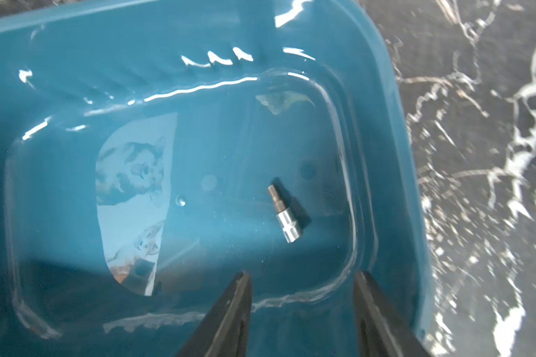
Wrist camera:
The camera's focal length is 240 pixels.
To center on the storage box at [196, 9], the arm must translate left.
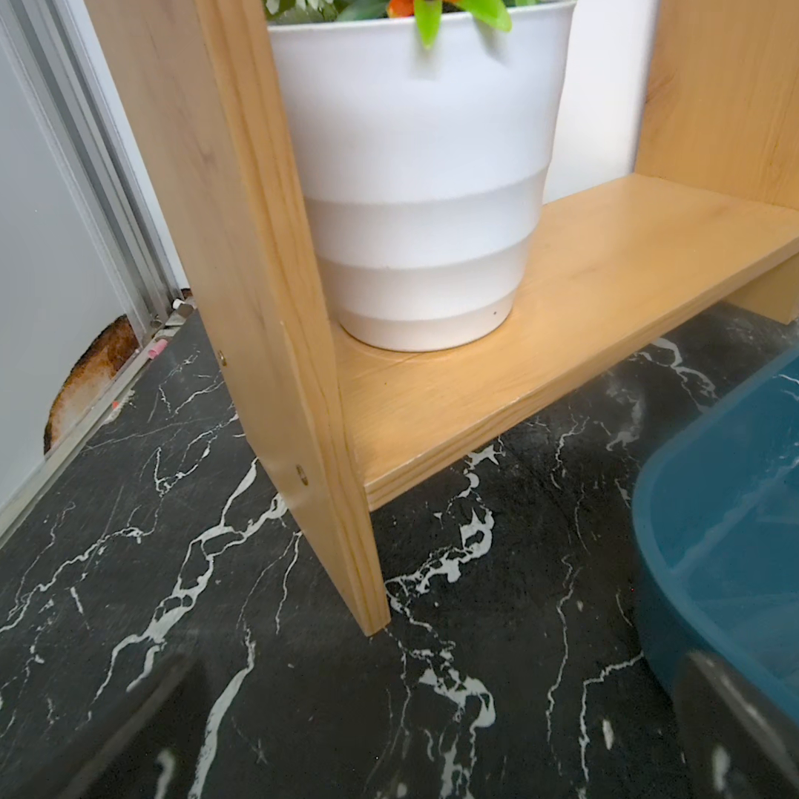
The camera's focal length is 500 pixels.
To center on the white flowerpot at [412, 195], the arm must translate left.
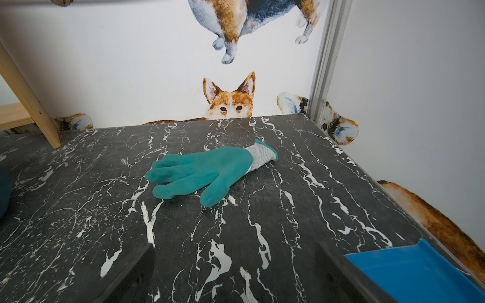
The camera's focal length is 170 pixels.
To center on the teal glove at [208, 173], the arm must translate left.
